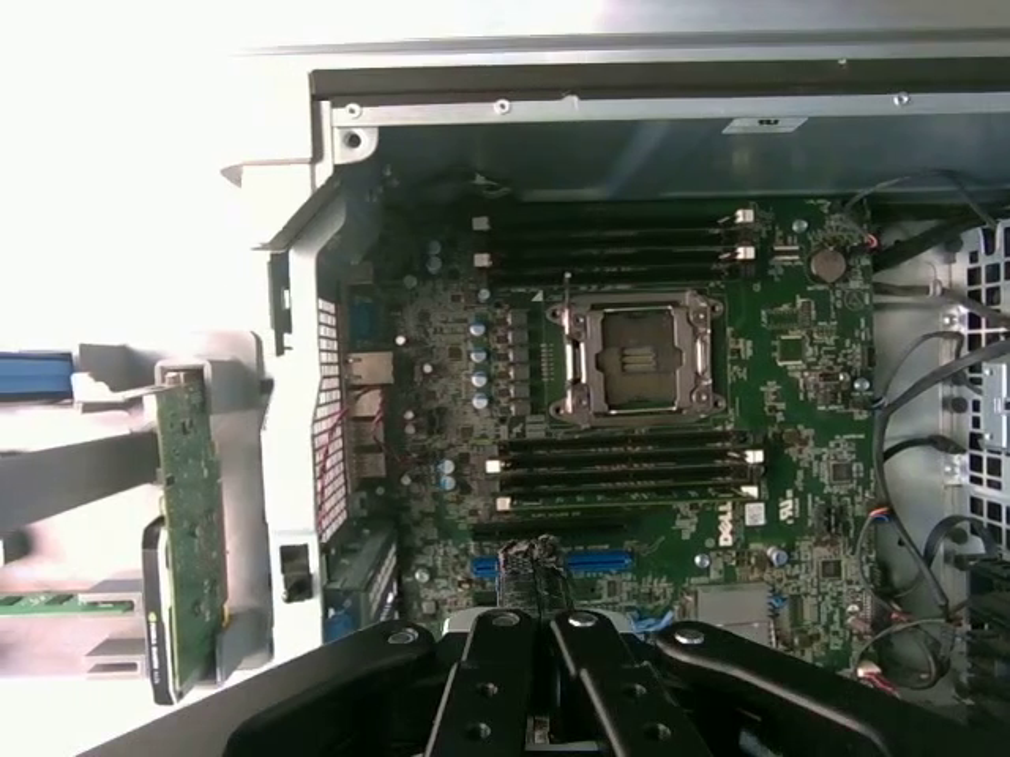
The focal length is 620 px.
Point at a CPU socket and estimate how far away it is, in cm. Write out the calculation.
Location: (636, 347)
Edges: (567, 360), (711, 356)
Size in pixels = sqrt((711 - 567)^2 + (360 - 356)^2) = 144 px
Real size: about 8.3 cm
Distance = focal length * real size / size in pixels = 620 * 8.3 / 144 = 35.7 cm
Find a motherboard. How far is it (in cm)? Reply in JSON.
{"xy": [633, 379], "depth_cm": 35.9}
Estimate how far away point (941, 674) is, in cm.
36.0
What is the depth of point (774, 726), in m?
0.089
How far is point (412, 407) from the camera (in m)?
0.356
